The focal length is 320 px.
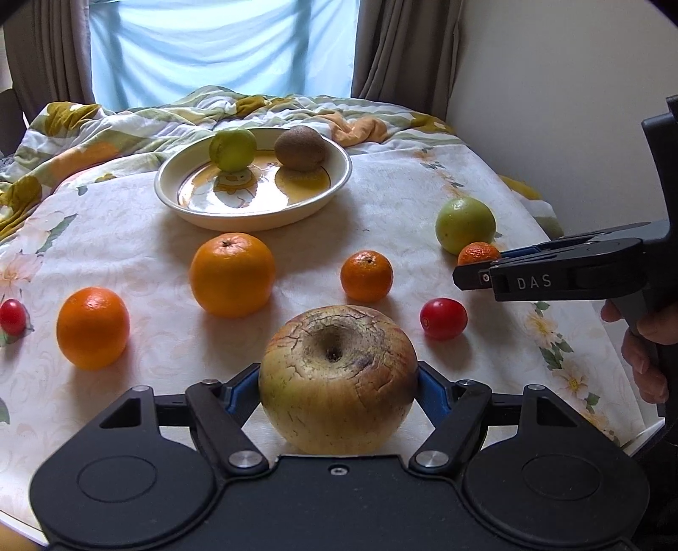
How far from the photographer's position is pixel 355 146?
83.1cm

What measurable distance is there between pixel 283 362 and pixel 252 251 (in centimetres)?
9.5

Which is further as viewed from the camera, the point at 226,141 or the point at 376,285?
the point at 226,141

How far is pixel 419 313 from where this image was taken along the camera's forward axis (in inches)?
8.88

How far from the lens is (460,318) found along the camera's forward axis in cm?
20.2

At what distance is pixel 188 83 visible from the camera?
1.13m

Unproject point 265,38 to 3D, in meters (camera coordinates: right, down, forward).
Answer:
(-0.334, -1.171, 1.060)

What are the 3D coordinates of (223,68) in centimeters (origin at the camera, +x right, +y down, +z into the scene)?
(-53.5, -105.8, 112.2)

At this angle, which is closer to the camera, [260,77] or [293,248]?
[293,248]

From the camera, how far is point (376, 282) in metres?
0.21

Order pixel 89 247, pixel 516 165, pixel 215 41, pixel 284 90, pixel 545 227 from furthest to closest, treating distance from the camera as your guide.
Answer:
pixel 284 90, pixel 215 41, pixel 516 165, pixel 545 227, pixel 89 247

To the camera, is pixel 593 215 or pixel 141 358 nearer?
pixel 141 358

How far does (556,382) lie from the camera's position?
19.3cm

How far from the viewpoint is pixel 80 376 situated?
0.521ft

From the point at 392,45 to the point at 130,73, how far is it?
1.23m

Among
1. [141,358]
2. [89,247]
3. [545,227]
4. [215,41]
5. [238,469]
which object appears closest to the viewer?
[238,469]

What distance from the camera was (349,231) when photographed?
10.88 inches

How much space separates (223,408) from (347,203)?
10.21 inches

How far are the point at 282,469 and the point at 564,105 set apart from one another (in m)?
1.01

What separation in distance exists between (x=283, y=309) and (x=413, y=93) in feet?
4.75

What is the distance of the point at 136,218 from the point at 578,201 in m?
0.94

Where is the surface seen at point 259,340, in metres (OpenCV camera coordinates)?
(-0.051, 0.029, 0.198)

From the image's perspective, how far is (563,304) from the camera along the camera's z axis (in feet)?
0.79
